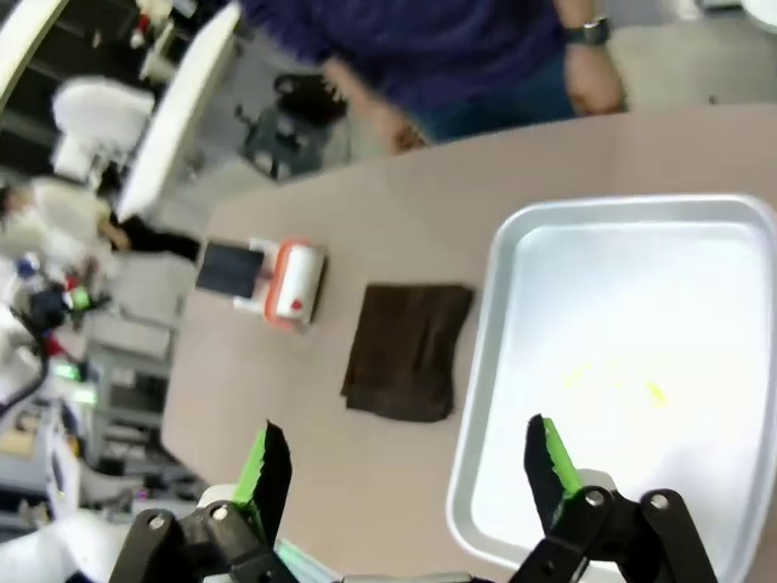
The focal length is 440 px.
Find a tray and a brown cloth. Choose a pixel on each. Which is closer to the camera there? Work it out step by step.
Tray: at (627, 328), depth ≈ 36.7 cm
Brown cloth: at (401, 364), depth ≈ 51.2 cm
Compare the depths: 36.7 < 51.2
Closer: tray
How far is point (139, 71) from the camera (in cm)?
405.7
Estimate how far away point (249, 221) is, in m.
0.861
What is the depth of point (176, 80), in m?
1.882
